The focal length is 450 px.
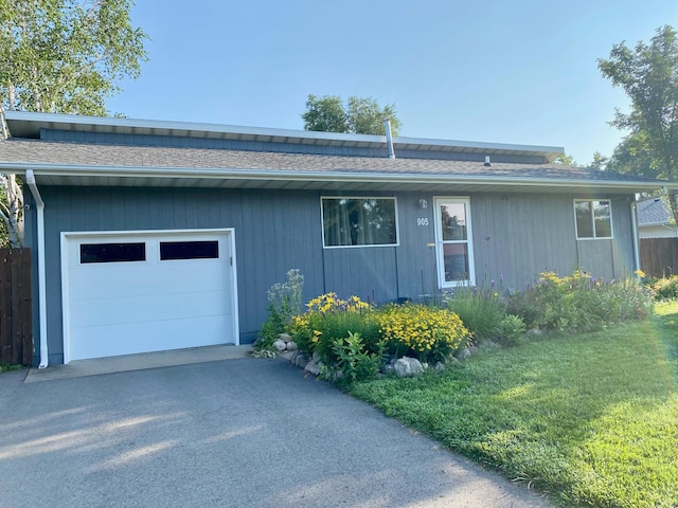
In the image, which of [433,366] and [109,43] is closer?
[433,366]

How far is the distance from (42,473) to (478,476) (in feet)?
9.68

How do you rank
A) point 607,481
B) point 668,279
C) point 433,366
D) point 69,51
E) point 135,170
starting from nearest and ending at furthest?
1. point 607,481
2. point 433,366
3. point 135,170
4. point 668,279
5. point 69,51

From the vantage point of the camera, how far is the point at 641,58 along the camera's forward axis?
13.4m

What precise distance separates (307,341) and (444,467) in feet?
9.78

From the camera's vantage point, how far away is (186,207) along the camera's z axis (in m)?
7.45

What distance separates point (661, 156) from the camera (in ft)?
45.6

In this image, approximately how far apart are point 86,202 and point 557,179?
28.9 ft

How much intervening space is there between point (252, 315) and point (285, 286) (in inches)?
29.6

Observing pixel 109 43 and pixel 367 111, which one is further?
pixel 367 111

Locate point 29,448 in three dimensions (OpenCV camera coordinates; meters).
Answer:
(-2.46, 1.54, 3.58)

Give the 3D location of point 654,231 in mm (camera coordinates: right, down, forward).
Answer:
(15703, -1135, 22500)

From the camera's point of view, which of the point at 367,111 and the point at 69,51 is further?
the point at 367,111

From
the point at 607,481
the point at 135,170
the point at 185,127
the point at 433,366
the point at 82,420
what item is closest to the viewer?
the point at 607,481

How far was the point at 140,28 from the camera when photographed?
46.0ft

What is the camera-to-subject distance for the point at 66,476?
3068 mm

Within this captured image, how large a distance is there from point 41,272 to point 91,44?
967 centimetres

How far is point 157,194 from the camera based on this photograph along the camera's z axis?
728 cm

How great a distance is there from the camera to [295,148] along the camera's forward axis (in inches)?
396

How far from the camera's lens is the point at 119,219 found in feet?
23.0

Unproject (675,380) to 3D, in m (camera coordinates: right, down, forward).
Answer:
(3.23, 1.22, 4.34)

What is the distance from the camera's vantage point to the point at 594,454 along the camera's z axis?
2887mm

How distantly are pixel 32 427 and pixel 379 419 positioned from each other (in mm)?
3114
